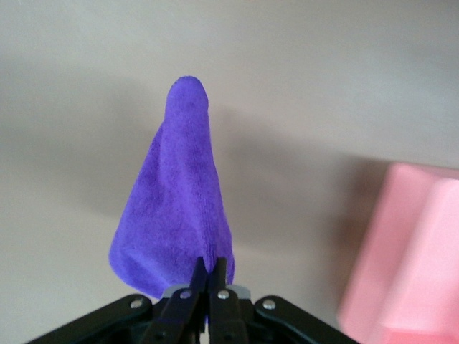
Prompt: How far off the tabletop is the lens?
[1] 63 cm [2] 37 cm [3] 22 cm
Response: [2] 37 cm

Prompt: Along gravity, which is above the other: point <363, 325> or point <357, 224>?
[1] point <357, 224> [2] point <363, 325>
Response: [2] point <363, 325>

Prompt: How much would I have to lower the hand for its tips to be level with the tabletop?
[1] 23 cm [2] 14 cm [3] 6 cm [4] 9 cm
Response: [1] 23 cm

